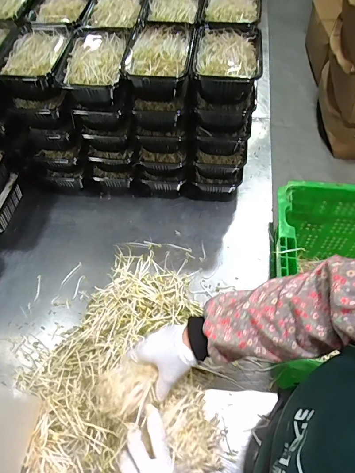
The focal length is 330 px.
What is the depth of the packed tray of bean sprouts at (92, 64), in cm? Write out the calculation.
Opposite edges: (94, 30), (94, 108)
Real size ≈ 15.1 cm
Apparent size = 108 - 30 = 78 px
Depth = focal length * real size / apparent size = 330 * 15.1 / 78 = 63.9 cm
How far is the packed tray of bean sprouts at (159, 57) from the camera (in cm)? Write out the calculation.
Opposite edges: (159, 24), (159, 100)
Real size ≈ 14.5 cm
Apparent size = 100 - 24 = 76 px
Depth = focal length * real size / apparent size = 330 * 14.5 / 76 = 63.0 cm
